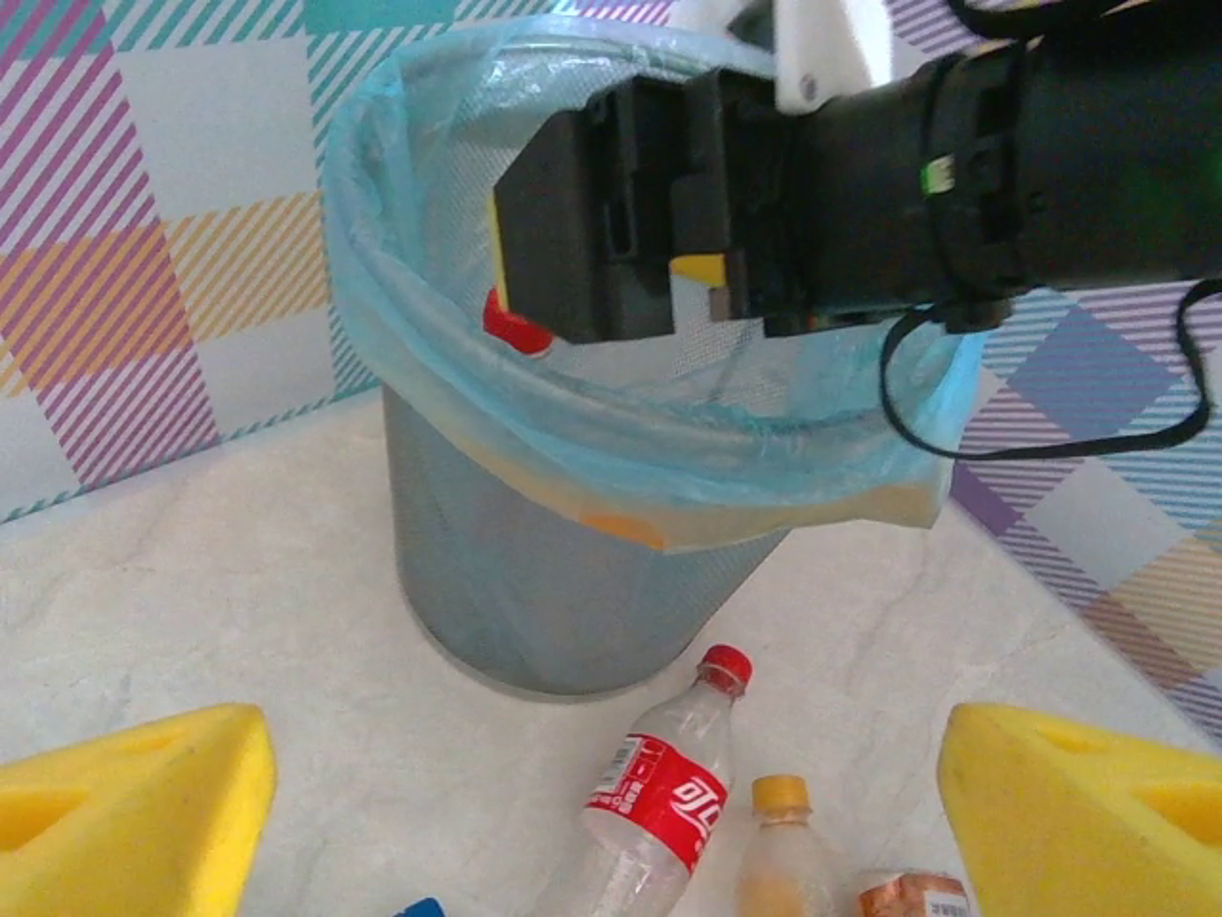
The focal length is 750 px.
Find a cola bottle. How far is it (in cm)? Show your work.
Position in the image: (659, 791)
Endpoints: (607, 768), (717, 821)
Size in pixels = √((717 - 607)² + (821 - 768)²) = 122 px
Real size ≈ 6.1 cm
Depth = focal length · real size / size in pixels = 750 · 6.1 / 122 = 37.5 cm
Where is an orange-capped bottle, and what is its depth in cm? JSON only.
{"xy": [781, 870], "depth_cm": 38.1}
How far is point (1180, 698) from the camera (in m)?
0.614
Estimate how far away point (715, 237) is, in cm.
18.0
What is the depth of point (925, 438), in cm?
24.3
